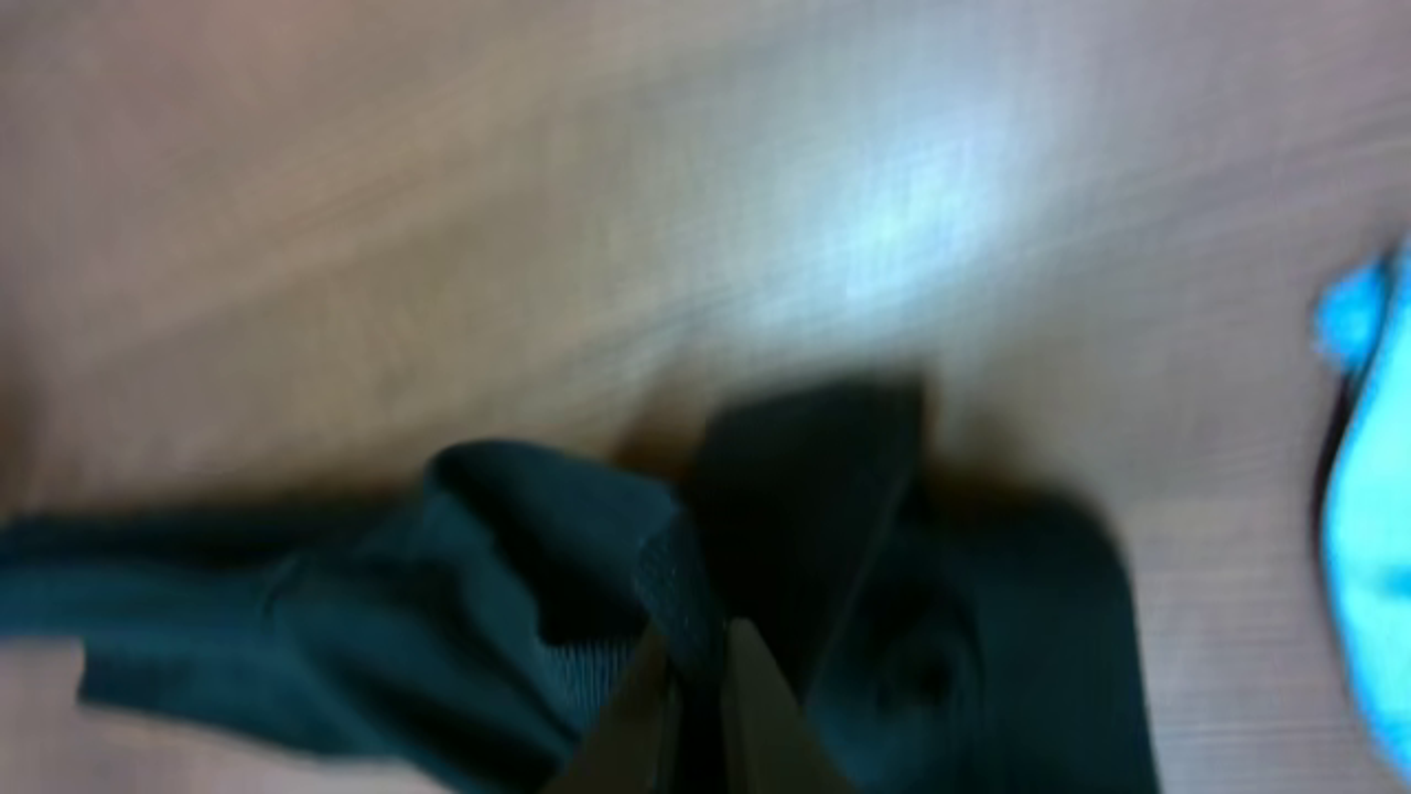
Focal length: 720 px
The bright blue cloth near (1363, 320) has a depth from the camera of 225 mm.
